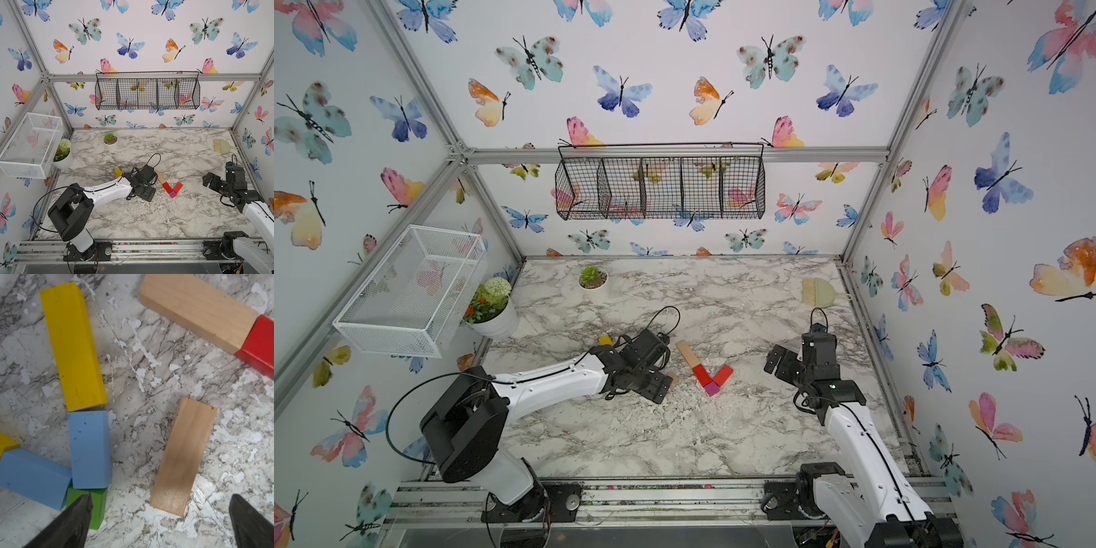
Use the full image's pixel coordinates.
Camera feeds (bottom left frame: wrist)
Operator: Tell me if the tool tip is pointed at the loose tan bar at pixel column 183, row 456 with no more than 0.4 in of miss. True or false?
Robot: False.
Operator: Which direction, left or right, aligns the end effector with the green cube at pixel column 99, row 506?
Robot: Left.
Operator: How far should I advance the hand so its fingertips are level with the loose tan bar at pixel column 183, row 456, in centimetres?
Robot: 3.5 cm.
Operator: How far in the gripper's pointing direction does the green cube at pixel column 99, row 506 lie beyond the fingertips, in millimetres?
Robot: 18 mm.
